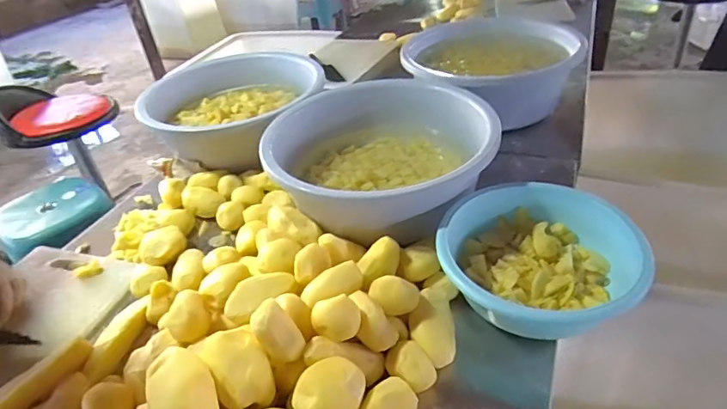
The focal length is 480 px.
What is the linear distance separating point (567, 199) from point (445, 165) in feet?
0.909

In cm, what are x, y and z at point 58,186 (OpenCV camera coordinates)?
(-88.1, -5.3, 139.2)

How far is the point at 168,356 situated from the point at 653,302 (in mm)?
964

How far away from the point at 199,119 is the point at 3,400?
0.704 m

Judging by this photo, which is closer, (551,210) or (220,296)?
(220,296)

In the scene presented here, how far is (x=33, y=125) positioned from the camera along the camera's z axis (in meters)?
1.485

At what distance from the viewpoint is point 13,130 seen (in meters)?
1.492

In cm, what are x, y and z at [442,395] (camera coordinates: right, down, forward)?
(9.9, 24.1, 60.9)

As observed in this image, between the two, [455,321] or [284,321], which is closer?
[284,321]

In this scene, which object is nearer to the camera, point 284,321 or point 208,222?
point 284,321

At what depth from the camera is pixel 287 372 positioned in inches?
23.66

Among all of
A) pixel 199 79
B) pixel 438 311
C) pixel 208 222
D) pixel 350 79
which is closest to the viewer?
pixel 438 311

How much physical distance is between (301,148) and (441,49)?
532 millimetres

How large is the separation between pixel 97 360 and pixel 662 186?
1.580 metres

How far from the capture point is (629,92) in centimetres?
170.2

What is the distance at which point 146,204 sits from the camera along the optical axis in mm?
1034

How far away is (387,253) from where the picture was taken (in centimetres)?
70.0

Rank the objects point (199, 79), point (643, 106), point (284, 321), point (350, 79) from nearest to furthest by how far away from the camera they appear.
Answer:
point (284, 321)
point (199, 79)
point (350, 79)
point (643, 106)

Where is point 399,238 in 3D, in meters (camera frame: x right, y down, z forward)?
(0.059, 0.056, 0.793)

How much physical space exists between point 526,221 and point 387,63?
0.818 meters

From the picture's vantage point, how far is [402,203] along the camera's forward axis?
76.8cm

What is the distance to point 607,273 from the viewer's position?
716 mm

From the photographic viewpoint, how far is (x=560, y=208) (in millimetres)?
755
